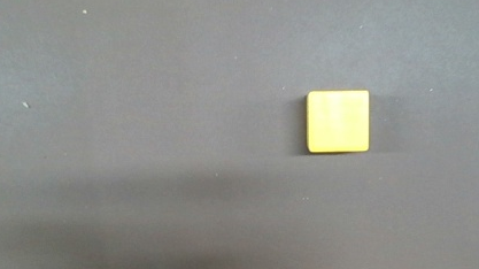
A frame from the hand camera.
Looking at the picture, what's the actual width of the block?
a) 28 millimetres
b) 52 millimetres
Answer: b
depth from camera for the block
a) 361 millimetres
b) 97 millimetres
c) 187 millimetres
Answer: a
